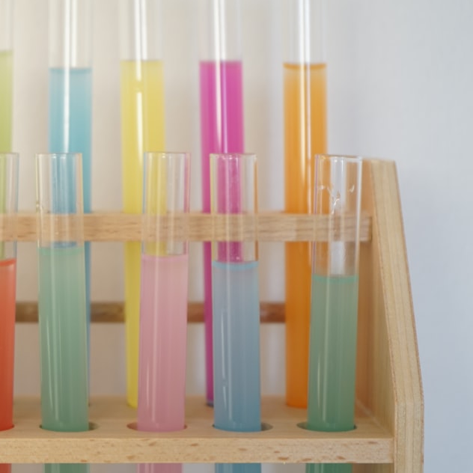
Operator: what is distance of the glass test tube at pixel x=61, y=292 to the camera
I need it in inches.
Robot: 18.7
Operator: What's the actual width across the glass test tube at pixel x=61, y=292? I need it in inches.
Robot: 0.6
